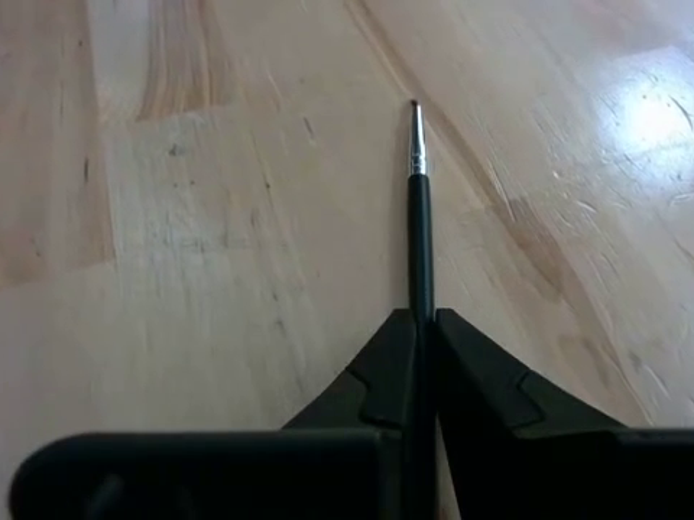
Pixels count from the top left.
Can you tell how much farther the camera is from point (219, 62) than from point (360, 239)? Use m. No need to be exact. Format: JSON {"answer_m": 0.03}
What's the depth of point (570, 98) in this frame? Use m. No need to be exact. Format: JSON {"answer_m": 0.14}
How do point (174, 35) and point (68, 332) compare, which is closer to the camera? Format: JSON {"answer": "point (68, 332)"}
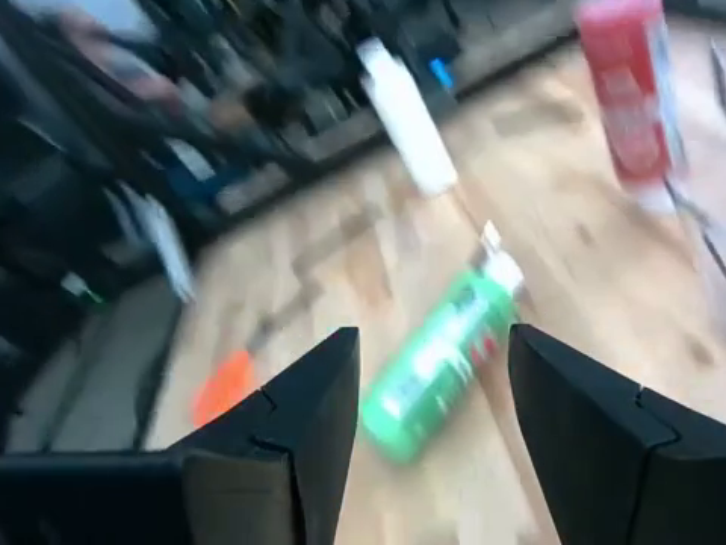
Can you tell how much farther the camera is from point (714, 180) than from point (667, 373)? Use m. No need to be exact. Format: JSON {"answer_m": 0.09}
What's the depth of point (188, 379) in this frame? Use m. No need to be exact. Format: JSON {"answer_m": 0.54}
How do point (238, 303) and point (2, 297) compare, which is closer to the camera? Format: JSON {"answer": "point (238, 303)"}
